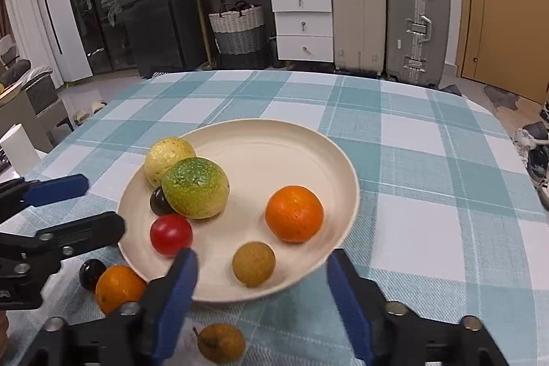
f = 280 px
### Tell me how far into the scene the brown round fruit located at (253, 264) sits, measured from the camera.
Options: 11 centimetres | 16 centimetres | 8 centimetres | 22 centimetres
16 centimetres

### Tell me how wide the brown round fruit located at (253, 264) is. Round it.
3 centimetres

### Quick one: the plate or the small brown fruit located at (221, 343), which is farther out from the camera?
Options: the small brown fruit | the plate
the plate

